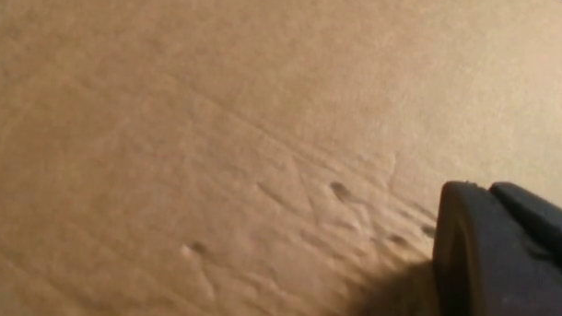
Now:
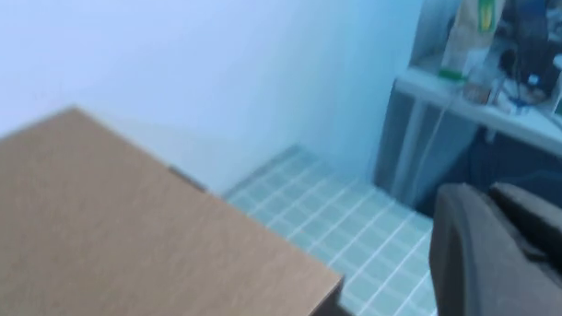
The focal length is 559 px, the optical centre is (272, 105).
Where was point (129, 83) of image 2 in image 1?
out of view
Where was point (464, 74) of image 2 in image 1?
out of view
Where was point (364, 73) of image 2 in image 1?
out of view
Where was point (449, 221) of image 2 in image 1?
on the gripper
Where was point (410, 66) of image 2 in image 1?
out of view
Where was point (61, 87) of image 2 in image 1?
out of view
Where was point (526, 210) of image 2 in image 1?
on the gripper
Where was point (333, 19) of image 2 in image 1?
out of view
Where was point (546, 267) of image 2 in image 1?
on the gripper
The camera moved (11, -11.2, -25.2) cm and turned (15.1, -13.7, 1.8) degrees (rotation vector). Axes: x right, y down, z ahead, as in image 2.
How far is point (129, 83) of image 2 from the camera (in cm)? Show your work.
Same point in image 1: out of view, so can't triangulate
Depth ~ 70.2 cm
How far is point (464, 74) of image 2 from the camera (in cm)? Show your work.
Same point in image 1: out of view, so can't triangulate
Depth ~ 131.0 cm
